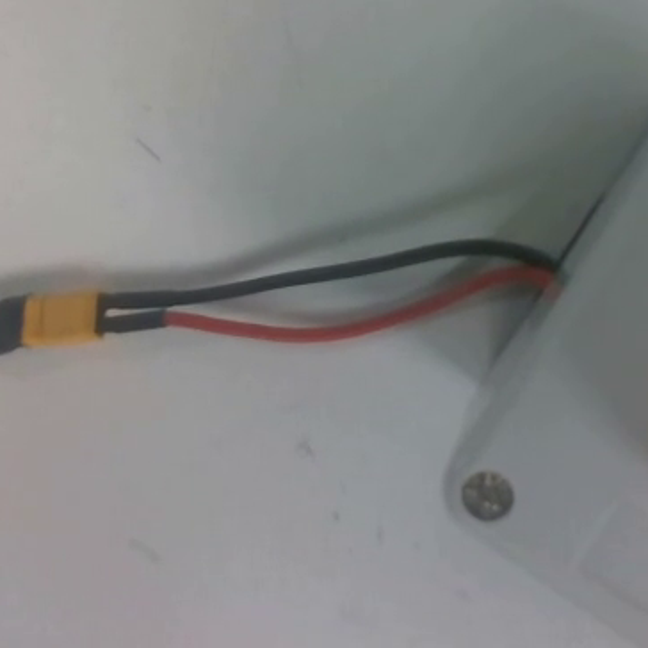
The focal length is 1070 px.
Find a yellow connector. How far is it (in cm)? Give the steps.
Location: (57, 319)
Edges: (24, 321), (97, 318)
Size in the image = sqrt((97 - 24)**2 + (321 - 318)**2) = 73 px
Real size ~ 1.5 cm
Depth = focal length * real size / size in the image = 1070 * 1.5 / 73 = 22.0 cm
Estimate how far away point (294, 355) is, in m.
0.21
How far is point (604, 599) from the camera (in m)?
0.15
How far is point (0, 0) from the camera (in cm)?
21.2
